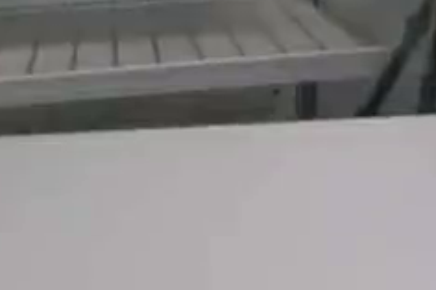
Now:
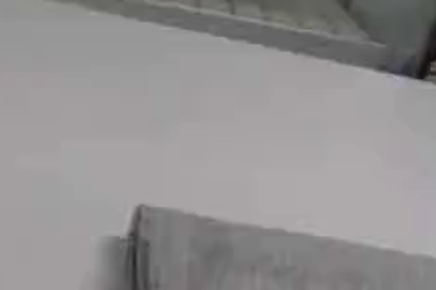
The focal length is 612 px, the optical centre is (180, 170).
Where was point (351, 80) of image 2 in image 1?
[383, 145]
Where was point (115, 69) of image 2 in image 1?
[78, 248]
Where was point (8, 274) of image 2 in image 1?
out of view
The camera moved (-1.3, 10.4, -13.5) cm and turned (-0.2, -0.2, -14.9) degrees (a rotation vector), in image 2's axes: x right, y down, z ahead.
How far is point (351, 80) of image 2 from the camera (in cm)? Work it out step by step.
Match in image 1: (383, 145)
Lens distortion: small
With the camera's turn undone = (383, 145) rotated by (0.2, 0.2, 14.9) degrees = (385, 196)
Parallax in y = 196 - 80 = 116 px
Pixels from centre = 196 - 170 = 26 px
Depth = (focal length * move down - pixels from centre * move ahead) / parallax = (612 * 10.4 - 26 * (-13.5)) / 116 = (6364.8 - (-351)) / 116 = 6715.8 / 116 = 57.9 cm
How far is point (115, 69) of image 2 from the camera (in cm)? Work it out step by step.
Match in image 1: (78, 248)
Lens distortion: small
With the camera's turn undone = (78, 248) rotated by (0.2, 0.2, 14.9) degrees = (64, 217)
Parallax in y = 217 - 69 = 148 px
Pixels from centre = 217 - 170 = 47 px
Depth = (focal length * move down - pixels from centre * move ahead) / parallax = (612 * 10.4 - 47 * (-13.5)) / 148 = (6364.8 - (-634.5)) / 148 = 6999.3 / 148 = 47.3 cm
